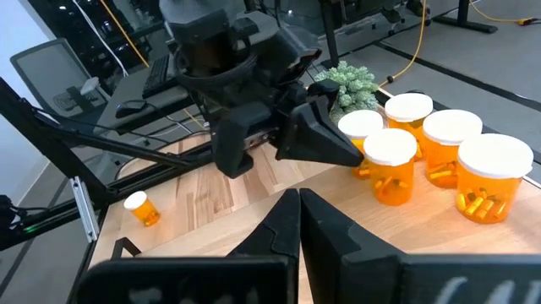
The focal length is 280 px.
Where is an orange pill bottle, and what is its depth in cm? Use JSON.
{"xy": [451, 125], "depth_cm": 24.7}
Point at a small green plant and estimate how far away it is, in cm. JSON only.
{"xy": [353, 78], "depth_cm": 55.8}
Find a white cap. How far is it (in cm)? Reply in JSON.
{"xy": [494, 155], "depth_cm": 20.7}
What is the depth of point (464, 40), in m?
2.53
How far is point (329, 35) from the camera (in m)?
2.68
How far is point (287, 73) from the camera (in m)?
0.27
